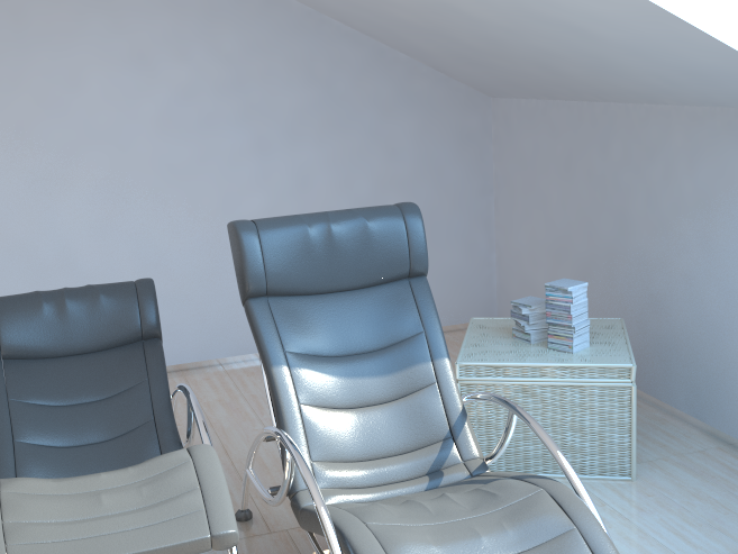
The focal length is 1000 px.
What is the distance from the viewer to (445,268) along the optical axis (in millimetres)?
6532

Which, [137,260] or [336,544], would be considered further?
[137,260]

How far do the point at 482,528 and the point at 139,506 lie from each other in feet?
3.09

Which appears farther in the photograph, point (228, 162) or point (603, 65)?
point (228, 162)

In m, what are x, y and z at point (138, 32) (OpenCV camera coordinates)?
(-1.32, -1.40, 5.61)

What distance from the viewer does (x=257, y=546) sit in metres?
3.83

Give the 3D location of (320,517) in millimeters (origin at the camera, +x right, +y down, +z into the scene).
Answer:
(-135, 666, 2772)

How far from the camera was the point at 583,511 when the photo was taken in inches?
112

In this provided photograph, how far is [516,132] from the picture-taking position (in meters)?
6.15

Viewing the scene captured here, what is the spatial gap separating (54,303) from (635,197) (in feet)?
9.38

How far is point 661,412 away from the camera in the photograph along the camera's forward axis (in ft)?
16.5

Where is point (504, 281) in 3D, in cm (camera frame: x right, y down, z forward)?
(88, 3, 655)

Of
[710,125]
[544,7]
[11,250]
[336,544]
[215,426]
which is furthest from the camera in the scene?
[11,250]

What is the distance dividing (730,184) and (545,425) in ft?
4.28

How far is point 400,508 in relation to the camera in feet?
9.78

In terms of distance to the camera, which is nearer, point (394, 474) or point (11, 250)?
point (394, 474)

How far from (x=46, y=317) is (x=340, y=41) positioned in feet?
9.27

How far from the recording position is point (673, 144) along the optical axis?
4.71 meters

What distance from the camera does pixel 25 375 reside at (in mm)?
3846

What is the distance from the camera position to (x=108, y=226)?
576 centimetres

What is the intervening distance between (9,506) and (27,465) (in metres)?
0.97

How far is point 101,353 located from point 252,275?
2.80 feet

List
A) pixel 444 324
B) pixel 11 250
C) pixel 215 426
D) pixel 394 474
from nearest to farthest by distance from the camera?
pixel 394 474
pixel 215 426
pixel 11 250
pixel 444 324
